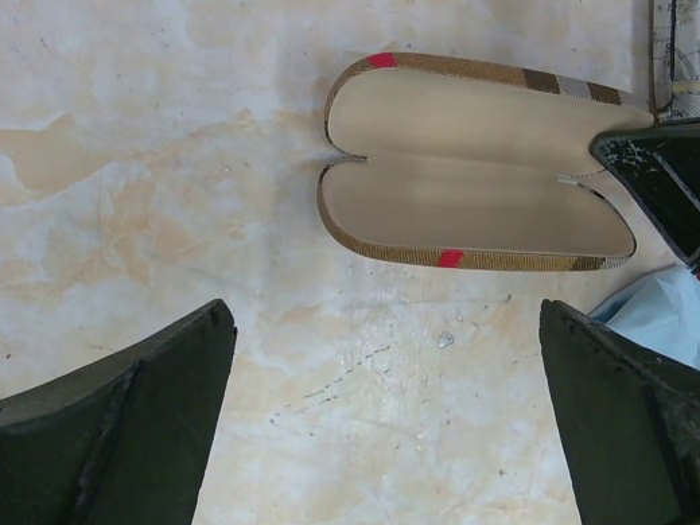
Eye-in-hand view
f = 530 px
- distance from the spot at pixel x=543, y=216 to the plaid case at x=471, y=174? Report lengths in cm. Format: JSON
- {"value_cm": 4.1}
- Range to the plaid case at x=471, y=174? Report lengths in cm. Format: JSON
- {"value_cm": 26.3}
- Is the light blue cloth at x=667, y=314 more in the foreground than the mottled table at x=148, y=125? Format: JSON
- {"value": false}
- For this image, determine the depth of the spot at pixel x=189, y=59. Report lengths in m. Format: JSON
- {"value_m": 0.227}
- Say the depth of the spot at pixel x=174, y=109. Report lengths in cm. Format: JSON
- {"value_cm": 22.8}
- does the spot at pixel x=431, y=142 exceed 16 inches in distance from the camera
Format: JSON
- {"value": false}
